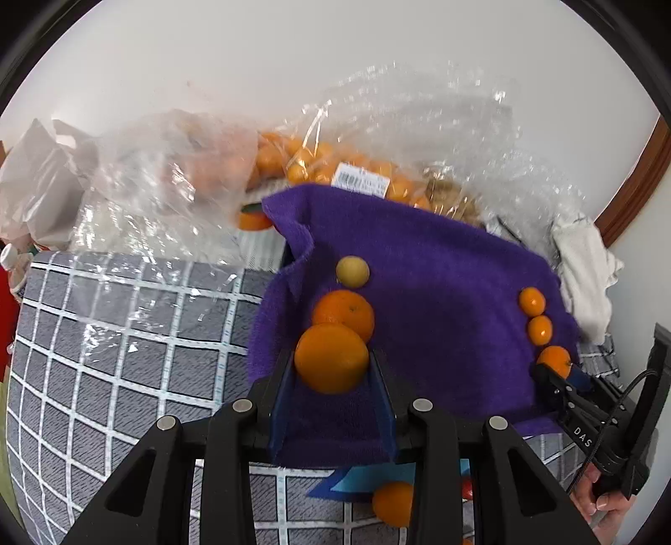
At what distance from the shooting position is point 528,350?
8.46 inches

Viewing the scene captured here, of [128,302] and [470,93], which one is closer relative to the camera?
[128,302]

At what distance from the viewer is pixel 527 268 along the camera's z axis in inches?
10.18

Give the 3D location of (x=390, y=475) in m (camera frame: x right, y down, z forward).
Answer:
(0.040, 0.125, 0.140)

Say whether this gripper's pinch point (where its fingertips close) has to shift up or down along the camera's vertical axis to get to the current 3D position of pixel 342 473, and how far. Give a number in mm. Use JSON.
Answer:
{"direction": "down", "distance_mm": 83}

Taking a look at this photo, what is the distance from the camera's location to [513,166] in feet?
0.852

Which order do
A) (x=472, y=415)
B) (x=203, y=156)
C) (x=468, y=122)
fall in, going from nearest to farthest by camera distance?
1. (x=472, y=415)
2. (x=203, y=156)
3. (x=468, y=122)

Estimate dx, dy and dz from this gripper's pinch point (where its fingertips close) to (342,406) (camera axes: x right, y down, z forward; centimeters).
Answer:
(0.7, 4.1, 2.6)

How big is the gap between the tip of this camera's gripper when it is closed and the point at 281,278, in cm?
5.8

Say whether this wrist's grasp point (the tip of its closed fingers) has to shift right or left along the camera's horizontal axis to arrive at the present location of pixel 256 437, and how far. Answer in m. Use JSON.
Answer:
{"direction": "left", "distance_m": 0.022}

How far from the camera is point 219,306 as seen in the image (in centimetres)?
17.4

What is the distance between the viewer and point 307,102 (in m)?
0.247

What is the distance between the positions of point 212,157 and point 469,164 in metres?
0.303

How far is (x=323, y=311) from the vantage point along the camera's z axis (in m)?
0.162

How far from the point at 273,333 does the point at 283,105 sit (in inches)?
11.40

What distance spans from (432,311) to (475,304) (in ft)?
0.192

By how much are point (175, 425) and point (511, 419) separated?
0.250 m

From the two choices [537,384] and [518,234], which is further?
[518,234]

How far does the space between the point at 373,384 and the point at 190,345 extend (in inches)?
5.07

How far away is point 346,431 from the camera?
5.83 inches

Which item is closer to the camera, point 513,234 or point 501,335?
point 501,335

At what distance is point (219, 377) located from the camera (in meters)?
0.149

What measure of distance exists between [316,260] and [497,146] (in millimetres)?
301

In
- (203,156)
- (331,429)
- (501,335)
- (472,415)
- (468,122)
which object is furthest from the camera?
(468,122)

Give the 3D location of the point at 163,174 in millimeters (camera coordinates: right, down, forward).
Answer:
(-145, -101, 171)

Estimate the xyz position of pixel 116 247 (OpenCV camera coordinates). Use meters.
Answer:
(-0.183, -0.037, 0.160)

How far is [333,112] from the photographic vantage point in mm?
233
